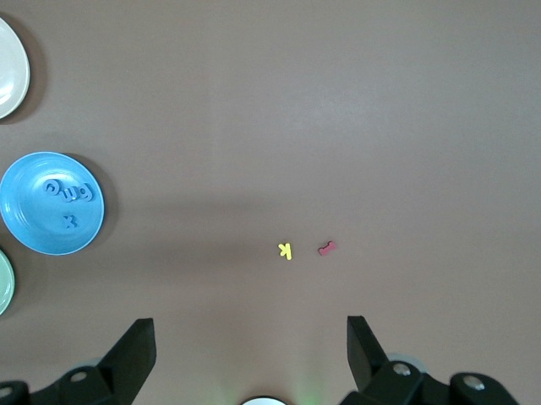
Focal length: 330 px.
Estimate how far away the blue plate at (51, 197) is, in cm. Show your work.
Real size ≈ 19.7 cm
Edges: (52, 152), (52, 254)
Size in pixels = 254 - 152 = 102 px
Distance = focal length * real size / size in pixels = 330 * 19.7 / 102 = 63.7 cm
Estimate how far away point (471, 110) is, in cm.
59.6
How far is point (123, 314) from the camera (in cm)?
67.4
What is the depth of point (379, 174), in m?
0.619
